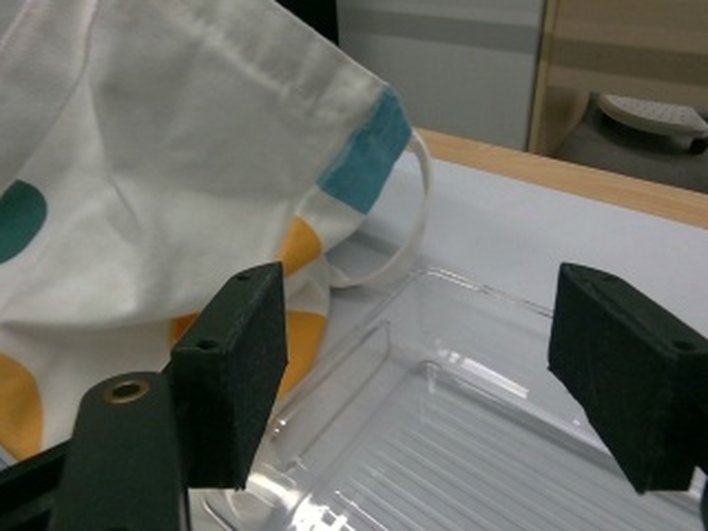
how far is it the point at (335, 60) to the point at (532, 459)
Answer in cm.
21.9
If you stretched a string from the point at (549, 193) straight to the point at (217, 472), how long would it be in cm?
42.6
Estimate the distance between the camera and the point at (549, 193). Answer in cm.
43.7
The point at (560, 408) and the point at (680, 341): distance in cm?
22.1
Out of the point at (217, 472) and the point at (147, 85), which one is the farther away?
point at (147, 85)
